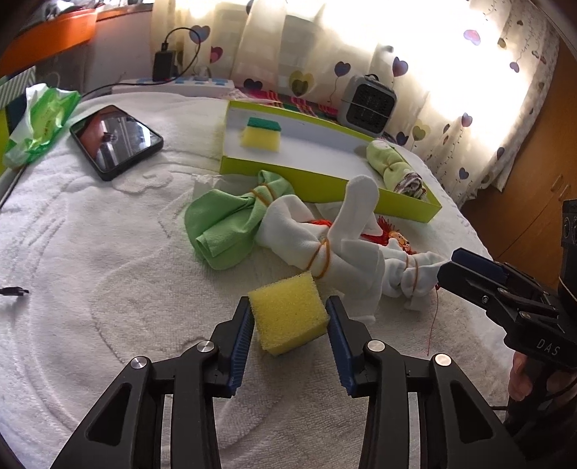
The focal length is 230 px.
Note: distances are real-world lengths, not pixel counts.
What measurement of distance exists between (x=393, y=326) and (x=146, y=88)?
1.664 feet

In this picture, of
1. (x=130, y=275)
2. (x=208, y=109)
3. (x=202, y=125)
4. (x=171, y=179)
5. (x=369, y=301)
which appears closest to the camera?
(x=130, y=275)

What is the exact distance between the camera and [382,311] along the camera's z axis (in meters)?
0.162

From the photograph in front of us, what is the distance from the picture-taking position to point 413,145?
65.3cm

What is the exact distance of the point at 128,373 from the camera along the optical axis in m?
0.054

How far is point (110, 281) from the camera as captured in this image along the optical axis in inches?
4.32

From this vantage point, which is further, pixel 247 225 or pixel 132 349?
pixel 247 225

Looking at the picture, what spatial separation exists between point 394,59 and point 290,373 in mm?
710

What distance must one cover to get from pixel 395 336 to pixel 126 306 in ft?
0.615

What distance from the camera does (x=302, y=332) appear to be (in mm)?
98

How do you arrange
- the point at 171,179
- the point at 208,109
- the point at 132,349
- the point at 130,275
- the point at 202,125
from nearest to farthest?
the point at 132,349
the point at 130,275
the point at 171,179
the point at 202,125
the point at 208,109

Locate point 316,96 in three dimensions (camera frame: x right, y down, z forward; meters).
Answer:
(0.071, -0.356, 0.512)

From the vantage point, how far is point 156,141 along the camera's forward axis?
0.190m

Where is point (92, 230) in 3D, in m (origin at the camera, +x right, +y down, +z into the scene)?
(-0.146, -0.005, 0.124)

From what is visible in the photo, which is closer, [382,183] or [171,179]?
[171,179]

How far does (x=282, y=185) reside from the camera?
6.68 inches

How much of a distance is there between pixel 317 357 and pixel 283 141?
24.7 centimetres

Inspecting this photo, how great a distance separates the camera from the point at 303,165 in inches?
9.82

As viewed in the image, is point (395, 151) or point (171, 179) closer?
point (171, 179)

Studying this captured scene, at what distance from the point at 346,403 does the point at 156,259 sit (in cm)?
15.1

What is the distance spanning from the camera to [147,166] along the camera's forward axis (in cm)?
18.0

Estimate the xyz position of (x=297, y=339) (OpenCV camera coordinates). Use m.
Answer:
(0.004, 0.049, 0.098)

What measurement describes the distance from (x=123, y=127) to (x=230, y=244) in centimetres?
20.6
